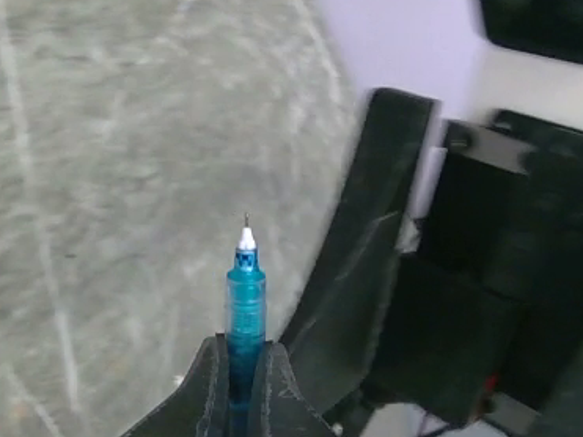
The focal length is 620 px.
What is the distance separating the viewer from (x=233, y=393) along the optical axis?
0.341 ft

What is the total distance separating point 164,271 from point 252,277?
0.985 feet

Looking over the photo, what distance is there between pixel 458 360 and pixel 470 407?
0.051ft

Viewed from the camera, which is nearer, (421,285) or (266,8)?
(421,285)

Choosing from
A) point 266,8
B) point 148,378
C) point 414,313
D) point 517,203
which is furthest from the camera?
point 266,8

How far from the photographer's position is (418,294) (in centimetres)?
20.0

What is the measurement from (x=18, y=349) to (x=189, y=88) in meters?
0.257

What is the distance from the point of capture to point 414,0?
0.710 metres

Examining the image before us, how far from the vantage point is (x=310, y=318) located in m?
0.171

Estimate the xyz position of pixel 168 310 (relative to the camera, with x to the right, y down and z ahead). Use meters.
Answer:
(-0.085, 0.064, 0.420)

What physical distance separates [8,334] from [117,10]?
0.842 ft

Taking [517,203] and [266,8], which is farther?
[266,8]

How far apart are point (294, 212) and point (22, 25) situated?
10.71 inches

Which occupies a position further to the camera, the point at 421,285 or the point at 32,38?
the point at 32,38

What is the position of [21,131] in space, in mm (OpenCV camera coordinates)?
(-162, -52, 371)

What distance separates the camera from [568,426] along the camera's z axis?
5.34 inches

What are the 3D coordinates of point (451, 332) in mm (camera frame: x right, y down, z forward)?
(51, 36, 193)

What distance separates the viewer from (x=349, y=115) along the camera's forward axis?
27.84 inches

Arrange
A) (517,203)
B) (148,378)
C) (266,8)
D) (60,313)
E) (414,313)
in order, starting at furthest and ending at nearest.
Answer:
(266,8), (148,378), (60,313), (414,313), (517,203)

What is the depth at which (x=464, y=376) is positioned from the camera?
0.630 ft

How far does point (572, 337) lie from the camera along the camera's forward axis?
0.176m

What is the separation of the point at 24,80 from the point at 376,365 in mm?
293

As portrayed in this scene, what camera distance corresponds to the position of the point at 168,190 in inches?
17.84
